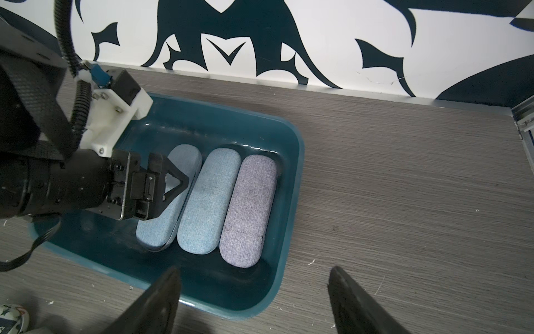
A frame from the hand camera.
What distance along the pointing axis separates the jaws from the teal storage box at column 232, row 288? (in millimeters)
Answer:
95 millimeters along the approach axis.
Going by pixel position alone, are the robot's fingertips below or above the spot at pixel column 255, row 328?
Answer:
In the image, the robot's fingertips are above the spot at pixel column 255, row 328.
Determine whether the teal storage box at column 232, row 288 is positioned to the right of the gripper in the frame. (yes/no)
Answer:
no
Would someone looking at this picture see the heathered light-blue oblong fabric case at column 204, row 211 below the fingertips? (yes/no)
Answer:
No.
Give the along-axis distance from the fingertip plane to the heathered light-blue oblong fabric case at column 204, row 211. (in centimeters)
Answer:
Close to 14.7 centimeters.
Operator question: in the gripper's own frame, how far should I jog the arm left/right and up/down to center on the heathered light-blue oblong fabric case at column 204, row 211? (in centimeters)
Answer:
Move the gripper 7.5 centimeters left and 8.0 centimeters down.
